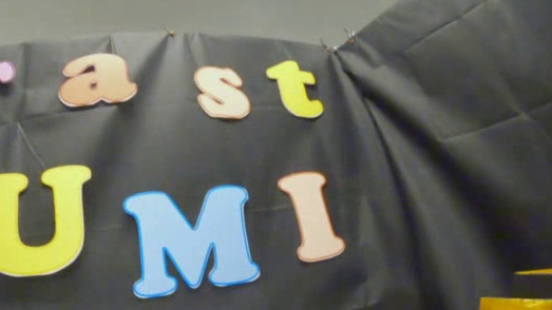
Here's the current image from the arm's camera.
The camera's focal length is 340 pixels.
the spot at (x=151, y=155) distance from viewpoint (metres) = 0.941
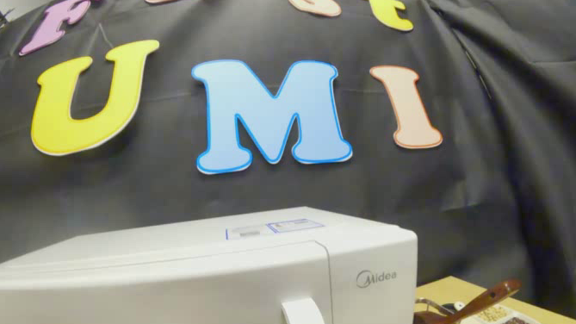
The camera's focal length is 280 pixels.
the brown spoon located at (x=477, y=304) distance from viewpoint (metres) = 0.210
